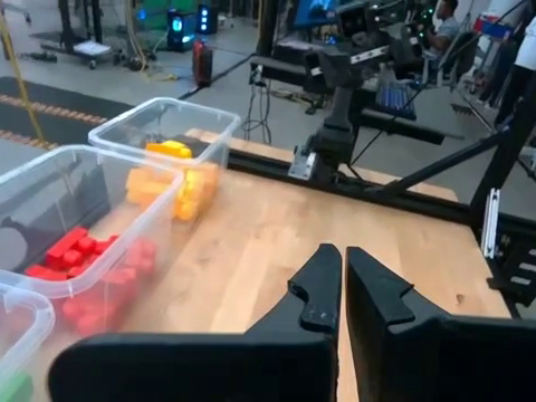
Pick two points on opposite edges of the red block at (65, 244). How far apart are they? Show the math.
Actual span ≈ 6.8 cm
Edge pixels: (48, 265), (80, 227)
Apparent span = √((80 - 48)² + (265 - 227)²) = 50 px
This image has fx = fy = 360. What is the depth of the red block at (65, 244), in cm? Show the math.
Distance from the camera = focal length · actual span / apparent span = 360 · 6.8 / 50 = 49.0 cm
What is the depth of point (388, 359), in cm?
6.2
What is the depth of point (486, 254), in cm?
73.1
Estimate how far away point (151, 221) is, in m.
0.431
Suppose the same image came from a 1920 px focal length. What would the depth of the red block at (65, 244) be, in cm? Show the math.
Distance from the camera = focal length · actual span / apparent span = 1920 · 6.8 / 50 = 261.1 cm
